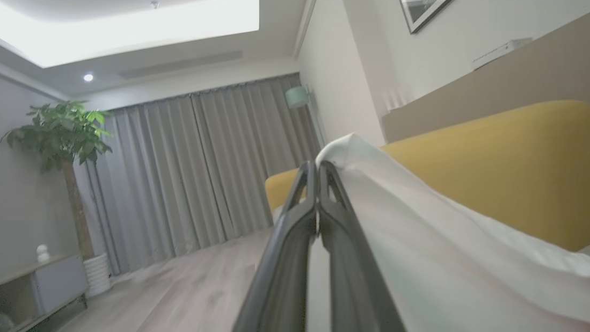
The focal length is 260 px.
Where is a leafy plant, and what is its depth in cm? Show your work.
Pixel: (62, 135)
Opposite edges: (53, 106), (62, 164)
Apparent size = sqrt((62 - 53)**2 + (164 - 106)**2) = 59 px
Real size ~ 56.8 cm
Distance from the camera = focal length * real size / apparent size = 260 * 56.8 / 59 = 250.3 cm
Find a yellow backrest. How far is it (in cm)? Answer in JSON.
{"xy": [525, 163], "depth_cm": 67.2}
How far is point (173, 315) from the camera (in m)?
1.591
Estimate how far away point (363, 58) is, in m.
2.019
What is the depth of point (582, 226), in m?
0.614
